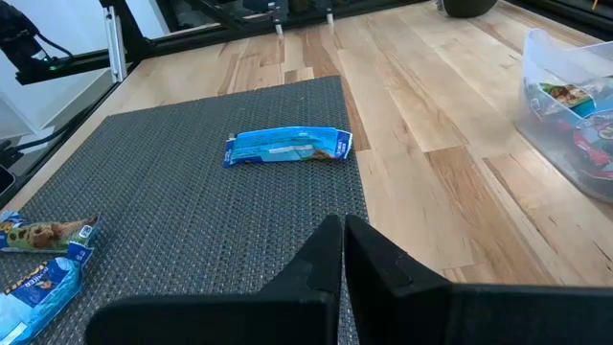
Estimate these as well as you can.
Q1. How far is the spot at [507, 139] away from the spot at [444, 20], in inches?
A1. 14.1 inches

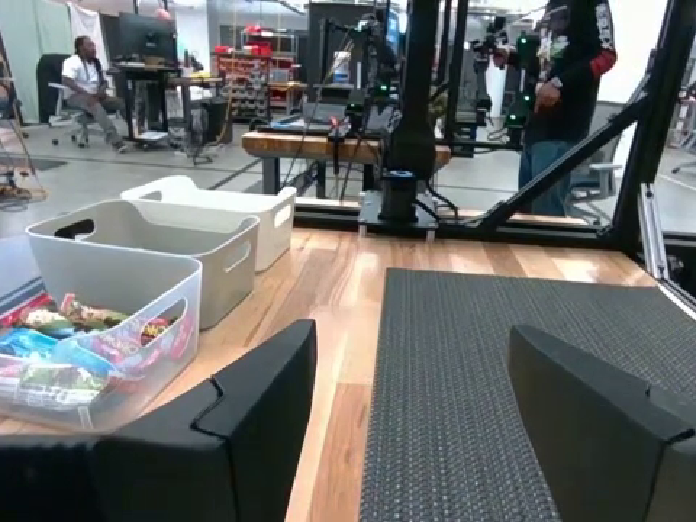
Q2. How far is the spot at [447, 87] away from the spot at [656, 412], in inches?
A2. 73.7 inches

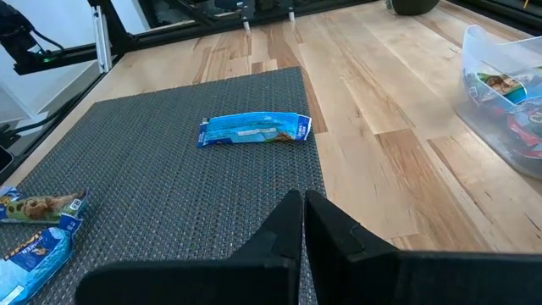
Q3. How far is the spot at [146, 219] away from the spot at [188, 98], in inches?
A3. 9.0 inches

